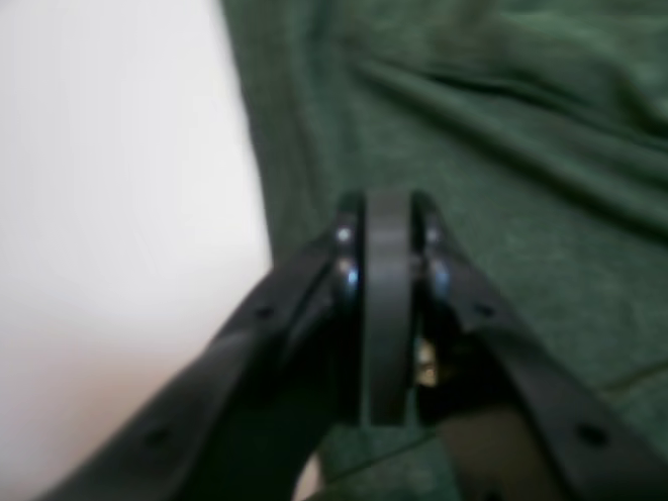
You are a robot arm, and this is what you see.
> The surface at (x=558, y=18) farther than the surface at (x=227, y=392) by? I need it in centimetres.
By about 10.1 centimetres.
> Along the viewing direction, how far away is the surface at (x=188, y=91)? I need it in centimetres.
21.0 centimetres.
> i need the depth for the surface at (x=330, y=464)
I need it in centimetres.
Its depth is about 16.8 centimetres.
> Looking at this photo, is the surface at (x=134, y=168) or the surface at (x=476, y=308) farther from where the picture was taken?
That's the surface at (x=134, y=168).
